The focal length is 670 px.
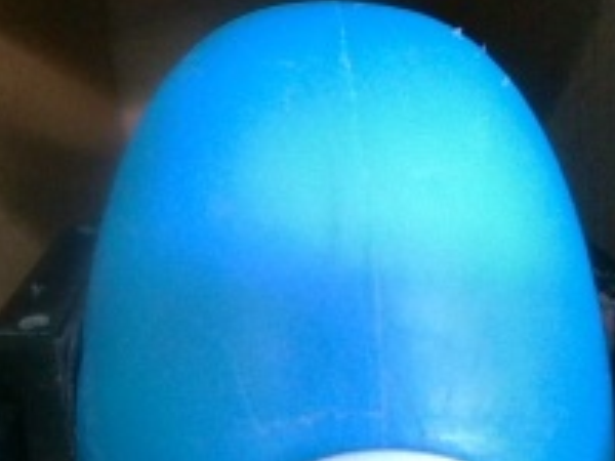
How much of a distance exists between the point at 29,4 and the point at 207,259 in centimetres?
9.3

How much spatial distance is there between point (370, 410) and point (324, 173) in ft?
0.084

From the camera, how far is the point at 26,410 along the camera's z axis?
77mm

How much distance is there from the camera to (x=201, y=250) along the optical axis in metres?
0.073

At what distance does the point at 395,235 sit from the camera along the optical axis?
74 mm

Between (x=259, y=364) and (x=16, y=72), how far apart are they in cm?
8.8

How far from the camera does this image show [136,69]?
211 mm

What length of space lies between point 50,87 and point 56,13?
0.022 meters

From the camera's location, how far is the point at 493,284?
7.5 cm

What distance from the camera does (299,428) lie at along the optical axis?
68mm

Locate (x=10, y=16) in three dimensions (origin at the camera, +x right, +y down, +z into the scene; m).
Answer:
(-0.057, -0.041, 0.123)

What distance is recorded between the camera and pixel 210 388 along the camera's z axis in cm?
7.0

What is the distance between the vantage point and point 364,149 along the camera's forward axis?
7.6cm

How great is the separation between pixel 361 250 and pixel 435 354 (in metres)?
0.013

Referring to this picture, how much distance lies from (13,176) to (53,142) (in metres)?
0.026

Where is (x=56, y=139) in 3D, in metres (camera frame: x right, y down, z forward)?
(-0.056, -0.020, 0.145)

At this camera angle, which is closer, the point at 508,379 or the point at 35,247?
the point at 508,379

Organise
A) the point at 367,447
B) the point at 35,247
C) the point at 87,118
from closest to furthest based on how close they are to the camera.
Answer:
the point at 367,447 < the point at 35,247 < the point at 87,118

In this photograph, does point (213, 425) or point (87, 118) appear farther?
point (87, 118)

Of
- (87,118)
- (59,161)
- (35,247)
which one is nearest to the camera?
(35,247)

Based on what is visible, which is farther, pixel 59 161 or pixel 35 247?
pixel 59 161

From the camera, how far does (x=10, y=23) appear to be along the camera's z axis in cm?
12.3

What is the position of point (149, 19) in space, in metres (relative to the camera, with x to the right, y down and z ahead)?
(-0.050, -0.067, 0.207)
